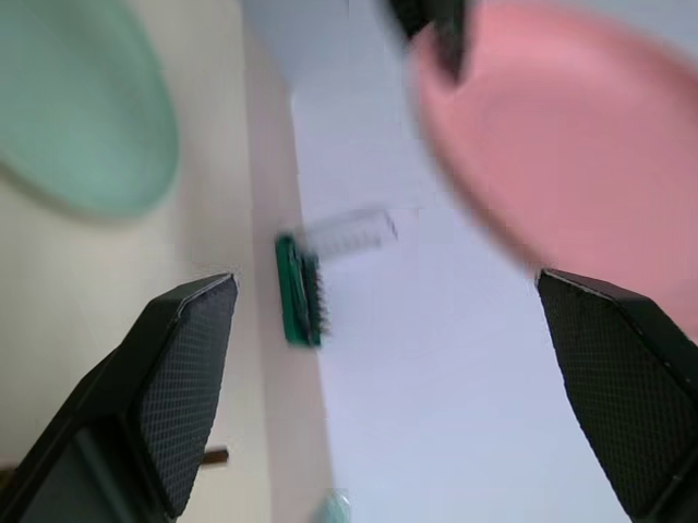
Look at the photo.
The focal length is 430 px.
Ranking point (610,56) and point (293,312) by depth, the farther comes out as point (293,312).
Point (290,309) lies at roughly 56.5 cm from the camera.
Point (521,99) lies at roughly 21.5 cm from the camera.
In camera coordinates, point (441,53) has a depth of 18.5 cm.
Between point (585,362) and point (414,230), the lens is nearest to point (585,362).
